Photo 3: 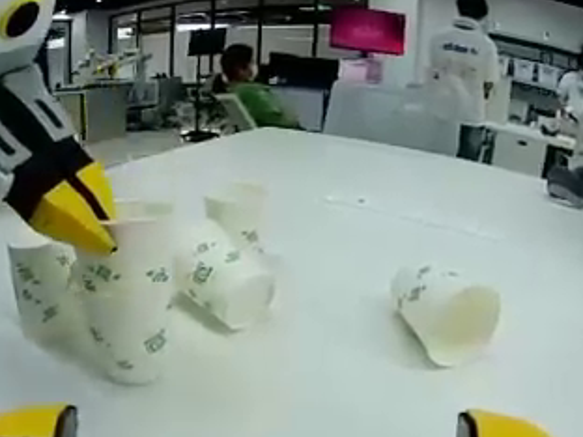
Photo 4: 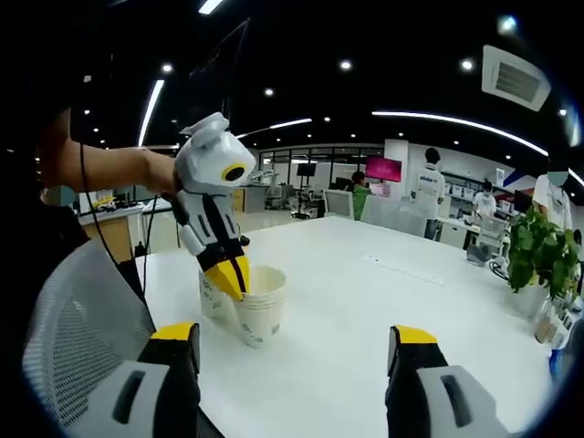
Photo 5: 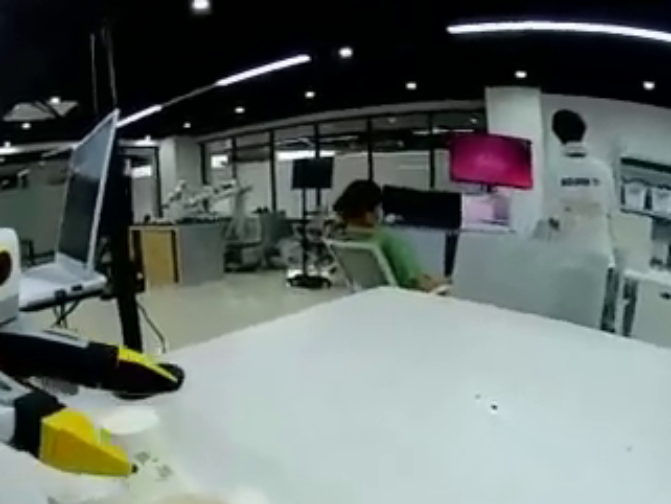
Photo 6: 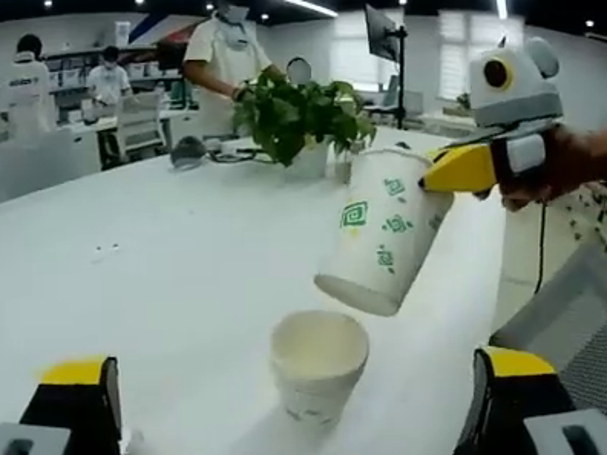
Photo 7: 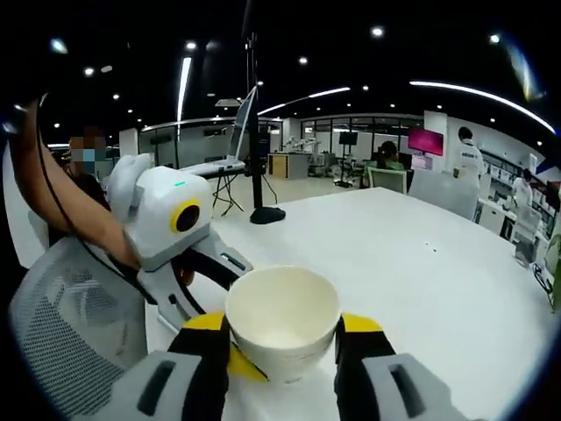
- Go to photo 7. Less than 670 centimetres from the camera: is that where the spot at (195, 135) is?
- Yes.
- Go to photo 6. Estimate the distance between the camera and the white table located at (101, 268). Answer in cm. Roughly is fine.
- 47 centimetres.
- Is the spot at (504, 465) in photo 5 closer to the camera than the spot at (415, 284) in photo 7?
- No.
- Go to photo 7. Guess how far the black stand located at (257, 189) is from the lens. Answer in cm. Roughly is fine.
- 72 centimetres.
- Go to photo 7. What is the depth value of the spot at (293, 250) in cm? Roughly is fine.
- 39 centimetres.
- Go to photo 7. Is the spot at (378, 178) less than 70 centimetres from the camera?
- No.
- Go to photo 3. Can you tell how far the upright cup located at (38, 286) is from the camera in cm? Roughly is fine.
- 26 centimetres.
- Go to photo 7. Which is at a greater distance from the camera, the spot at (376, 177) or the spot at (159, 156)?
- The spot at (159, 156).
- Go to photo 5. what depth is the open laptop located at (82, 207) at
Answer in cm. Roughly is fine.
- 62 centimetres.
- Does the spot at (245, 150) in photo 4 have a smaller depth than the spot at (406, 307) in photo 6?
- Yes.
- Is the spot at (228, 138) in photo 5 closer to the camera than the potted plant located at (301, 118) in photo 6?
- No.
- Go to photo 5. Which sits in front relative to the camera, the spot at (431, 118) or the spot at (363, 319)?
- The spot at (363, 319).
